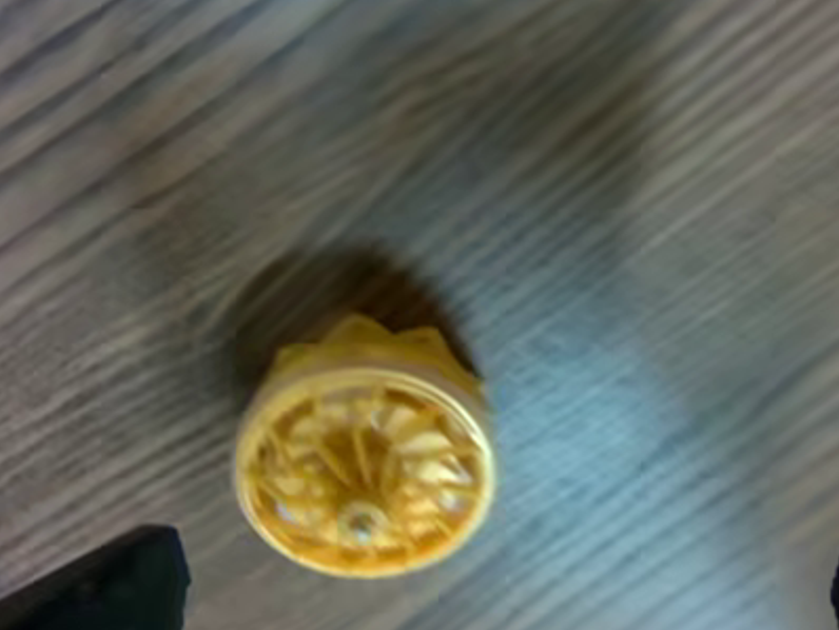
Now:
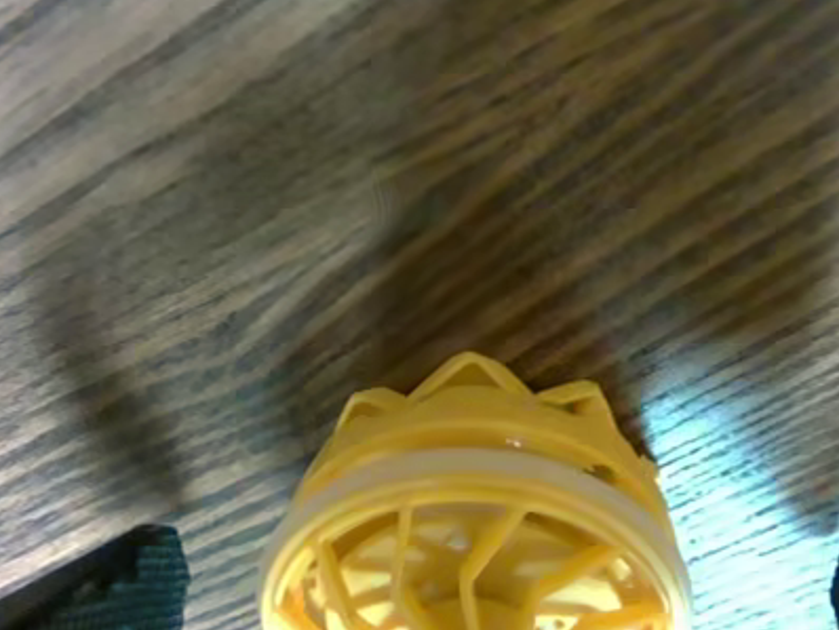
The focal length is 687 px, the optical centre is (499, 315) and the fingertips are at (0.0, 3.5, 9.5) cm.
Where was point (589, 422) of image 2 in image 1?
[431, 348]
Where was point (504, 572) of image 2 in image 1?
[378, 429]
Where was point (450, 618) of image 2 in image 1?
[349, 457]
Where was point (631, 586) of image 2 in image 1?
[454, 430]
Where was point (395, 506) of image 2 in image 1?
[311, 394]
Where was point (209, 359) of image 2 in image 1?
[185, 336]
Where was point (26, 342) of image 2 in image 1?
[60, 333]
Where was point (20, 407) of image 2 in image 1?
[52, 382]
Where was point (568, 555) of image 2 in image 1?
[415, 415]
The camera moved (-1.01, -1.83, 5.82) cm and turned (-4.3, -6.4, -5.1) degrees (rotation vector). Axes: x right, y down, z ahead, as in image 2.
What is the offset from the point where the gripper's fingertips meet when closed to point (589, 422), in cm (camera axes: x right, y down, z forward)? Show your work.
Same point in image 1: (431, 348)
Lens distortion: small
Corrected for the turn = (431, 348) rotated by (4.3, 6.4, 5.1) degrees = (508, 294)
Disparity in y = 294 − 422 = -128 px
Pixels from centre = 294 − 315 = -21 px
Depth = (focal length × move down − pixels from centre × move ahead) / disparity = (687 × (-1.83) − (-21) × 5.82) / (-128) = (-1257.21 − (-122.22)) / (-128) = -1134.99 / (-128) = 8.9 cm
Right of the camera = (x − centre x) × depth / focal length = (589 − 499) × 8.9 / 687 = 1.2 cm
Down from the camera = (y − centre y) × depth / focal length = (422 − 315) × 8.9 / 687 = 1.4 cm
From the fingertips = (right, down, depth) − fingertips = (1.2, 1.4, 8.9) − (0.0, 3.5, 9.5) = (1.2, -2.1, -0.6) cm
Between the fingers? no
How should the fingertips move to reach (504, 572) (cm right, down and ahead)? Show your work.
Same point in image 1: (378, 429)
Lens distortion: small
Corrected for the turn = (378, 429) rotated by (4.3, 6.4, 5.1) degrees = (449, 368)
Disparity in y = 368 − 572 = -204 px
Pixels from centre = 368 − 315 = 53 px
Depth = (focal length × move down − pixels from centre × move ahead) / disparity = (687 × (-1.83) − 53 × 5.82) / (-204) = (-1257.21 − 308.46) / (-204) = -1565.67 / (-204) = 7.7 cm
Right of the camera = (x − centre x) × depth / focal length = (504 − 499) × 7.7 / 687 = 0.1 cm
Down from the camera = (y − centre y) × depth / focal length = (572 − 315) × 7.7 / 687 = 2.9 cm
From the fingertips = (right, down, depth) − fingertips = (0.1, 2.9, 7.7) − (0.0, 3.5, 9.5) = (0.1, -0.6, -1.8) cm
Between the fingers? maybe
